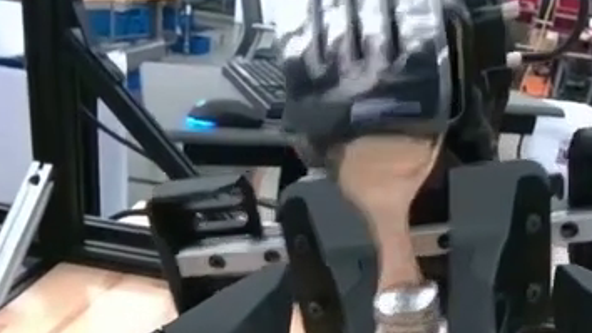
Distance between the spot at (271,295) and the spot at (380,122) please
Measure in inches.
1.4 inches
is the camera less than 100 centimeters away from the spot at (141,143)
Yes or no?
Yes
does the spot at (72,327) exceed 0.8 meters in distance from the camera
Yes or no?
No
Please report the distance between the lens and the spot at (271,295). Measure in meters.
0.091 meters
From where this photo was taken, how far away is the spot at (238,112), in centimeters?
92.2 centimeters
